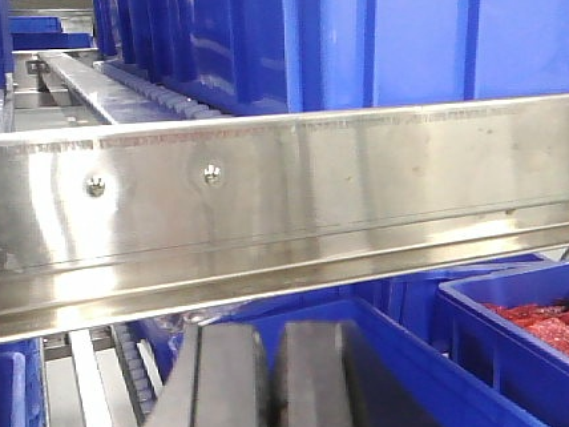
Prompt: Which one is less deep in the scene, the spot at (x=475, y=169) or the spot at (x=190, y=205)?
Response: Between the spot at (x=475, y=169) and the spot at (x=190, y=205), the one more in the foreground is the spot at (x=190, y=205).

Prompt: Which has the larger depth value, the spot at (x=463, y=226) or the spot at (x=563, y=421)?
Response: Given the spot at (x=463, y=226) and the spot at (x=563, y=421), the farther one from the lens is the spot at (x=563, y=421).

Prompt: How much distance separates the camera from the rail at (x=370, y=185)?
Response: The distance between the lens and the rail at (x=370, y=185) is 37.5 cm.

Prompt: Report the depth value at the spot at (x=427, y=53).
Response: The spot at (x=427, y=53) has a depth from the camera of 38.2 cm.

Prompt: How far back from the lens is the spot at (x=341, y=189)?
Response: From the look of it, the spot at (x=341, y=189) is 36.7 cm from the camera.

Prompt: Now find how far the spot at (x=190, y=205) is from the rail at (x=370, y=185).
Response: The distance separating the rail at (x=370, y=185) and the spot at (x=190, y=205) is roughly 10.6 cm.

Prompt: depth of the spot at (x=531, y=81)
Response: The photo places the spot at (x=531, y=81) at a depth of 41.6 cm.

